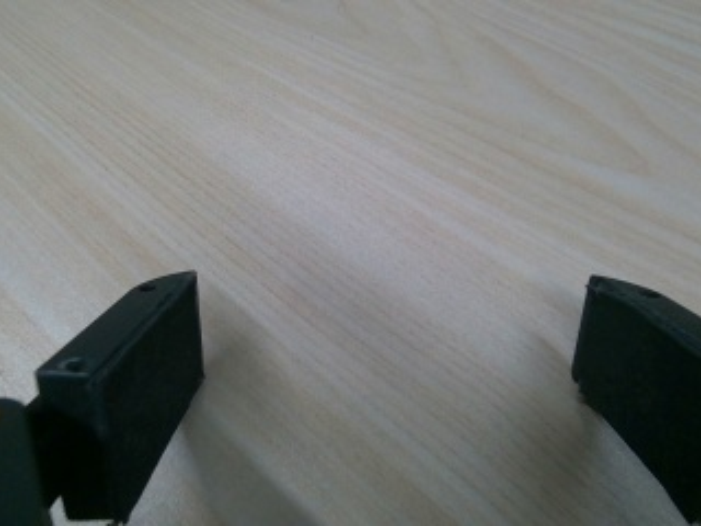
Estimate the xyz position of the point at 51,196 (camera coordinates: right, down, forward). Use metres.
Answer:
(-0.078, -0.017, 0.122)

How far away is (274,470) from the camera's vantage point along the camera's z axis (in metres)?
0.091

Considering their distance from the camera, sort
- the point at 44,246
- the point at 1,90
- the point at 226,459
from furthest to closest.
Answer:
the point at 1,90, the point at 44,246, the point at 226,459

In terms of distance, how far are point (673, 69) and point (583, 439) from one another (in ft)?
0.405

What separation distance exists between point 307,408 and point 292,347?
14mm

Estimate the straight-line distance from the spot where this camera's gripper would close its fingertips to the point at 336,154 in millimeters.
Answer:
42

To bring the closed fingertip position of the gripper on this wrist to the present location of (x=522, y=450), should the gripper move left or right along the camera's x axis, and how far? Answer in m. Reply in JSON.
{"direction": "right", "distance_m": 0.027}

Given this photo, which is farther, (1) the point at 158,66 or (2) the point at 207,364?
(1) the point at 158,66

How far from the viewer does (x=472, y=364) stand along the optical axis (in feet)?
0.334

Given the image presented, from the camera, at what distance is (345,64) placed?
0.149 meters

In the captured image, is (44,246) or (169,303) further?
(44,246)

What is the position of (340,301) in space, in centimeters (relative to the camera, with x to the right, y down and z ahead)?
(-0.2, 0.9, 10.9)

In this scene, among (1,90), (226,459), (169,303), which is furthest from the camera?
(1,90)

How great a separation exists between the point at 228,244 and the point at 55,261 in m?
0.042

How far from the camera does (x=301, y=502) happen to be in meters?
0.088

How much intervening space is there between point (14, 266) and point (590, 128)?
0.156 m

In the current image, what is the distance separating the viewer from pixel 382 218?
0.394 feet

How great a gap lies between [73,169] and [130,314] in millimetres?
81

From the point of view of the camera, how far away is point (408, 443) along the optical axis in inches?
3.69

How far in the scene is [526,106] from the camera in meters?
0.141

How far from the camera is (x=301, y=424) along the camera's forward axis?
95 millimetres

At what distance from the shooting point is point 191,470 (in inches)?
3.56

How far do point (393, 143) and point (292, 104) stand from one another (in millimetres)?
33

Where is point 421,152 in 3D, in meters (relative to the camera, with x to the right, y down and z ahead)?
(0.019, -0.030, 0.131)

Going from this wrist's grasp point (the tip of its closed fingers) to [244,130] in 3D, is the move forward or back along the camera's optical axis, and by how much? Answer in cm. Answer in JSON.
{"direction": "forward", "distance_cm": 2.2}

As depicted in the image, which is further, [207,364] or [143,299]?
[207,364]

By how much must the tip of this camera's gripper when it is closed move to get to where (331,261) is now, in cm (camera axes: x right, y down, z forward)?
(-1.1, -0.7, 0.1)
